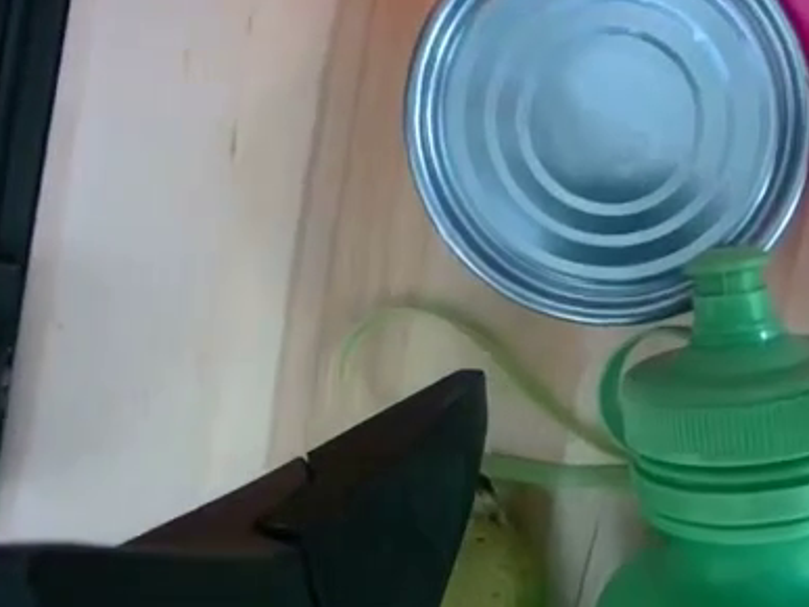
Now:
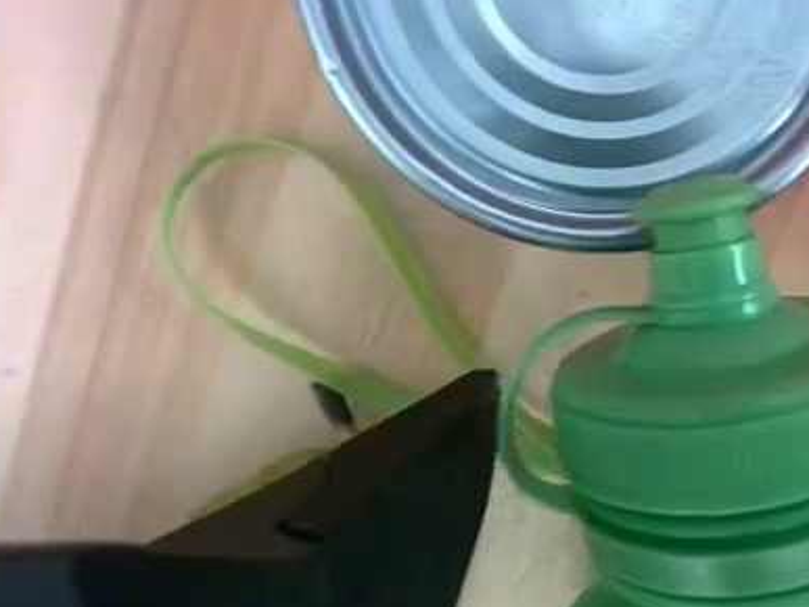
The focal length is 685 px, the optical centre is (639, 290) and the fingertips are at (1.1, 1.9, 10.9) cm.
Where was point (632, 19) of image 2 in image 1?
[637, 161]
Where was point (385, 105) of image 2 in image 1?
[484, 249]
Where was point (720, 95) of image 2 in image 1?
[708, 199]
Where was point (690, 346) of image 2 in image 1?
[722, 358]
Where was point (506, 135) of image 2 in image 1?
[570, 255]
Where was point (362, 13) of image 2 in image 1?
[458, 188]
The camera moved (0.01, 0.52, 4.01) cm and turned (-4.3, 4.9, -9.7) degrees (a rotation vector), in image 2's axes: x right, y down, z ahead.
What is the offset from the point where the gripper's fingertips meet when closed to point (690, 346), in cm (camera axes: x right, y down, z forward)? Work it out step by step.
Match in image 1: (722, 358)
Lens distortion: too large to triangulate
Depth ≈ 9.2 cm
Right of the camera = (x - centre x) · depth / focal length = (690 - 639) · 9.2 / 685 = 0.7 cm
Down from the camera = (y - centre y) · depth / focal length = (346 - 290) · 9.2 / 685 = 0.8 cm
From the fingertips = (right, down, depth) - fingertips = (0.7, 0.8, 9.2) - (1.1, 1.9, 10.9) = (-0.4, -1.1, -1.7) cm
Would closing now pinch that exact spot? maybe
